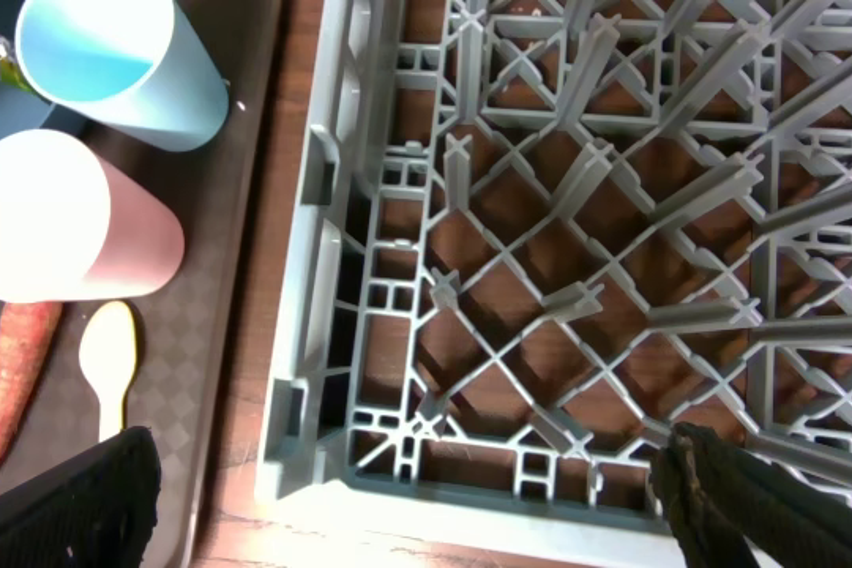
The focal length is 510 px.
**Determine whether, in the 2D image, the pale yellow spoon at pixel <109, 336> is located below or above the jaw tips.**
above

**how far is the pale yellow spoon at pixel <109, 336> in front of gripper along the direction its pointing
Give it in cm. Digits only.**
17.9

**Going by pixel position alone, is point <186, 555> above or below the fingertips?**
below

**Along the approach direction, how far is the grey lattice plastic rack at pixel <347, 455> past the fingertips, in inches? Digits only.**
5.2

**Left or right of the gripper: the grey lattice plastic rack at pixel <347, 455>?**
left

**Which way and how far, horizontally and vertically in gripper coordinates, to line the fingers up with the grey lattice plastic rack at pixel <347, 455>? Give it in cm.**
left: 2.8, then down: 12.1

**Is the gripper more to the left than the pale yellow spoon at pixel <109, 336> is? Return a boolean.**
false

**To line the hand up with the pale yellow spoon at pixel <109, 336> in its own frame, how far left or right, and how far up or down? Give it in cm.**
left: 16.8, then down: 7.9

